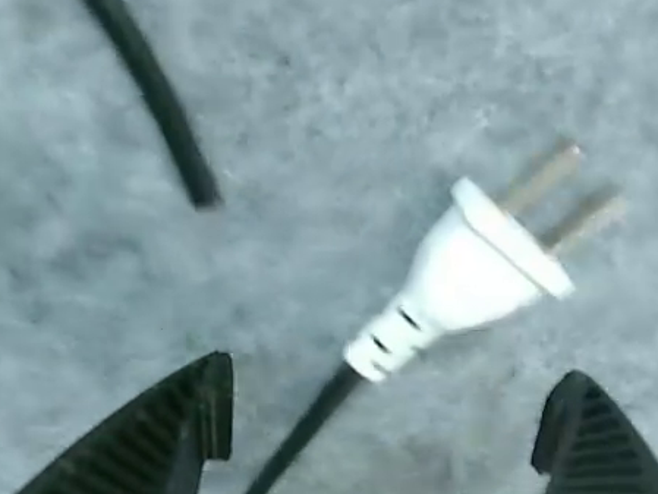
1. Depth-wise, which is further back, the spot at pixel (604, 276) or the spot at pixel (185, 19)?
spot at pixel (604, 276)
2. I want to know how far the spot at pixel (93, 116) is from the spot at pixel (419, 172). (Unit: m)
0.058
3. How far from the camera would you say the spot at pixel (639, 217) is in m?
0.123
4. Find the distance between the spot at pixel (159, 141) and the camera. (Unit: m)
0.115
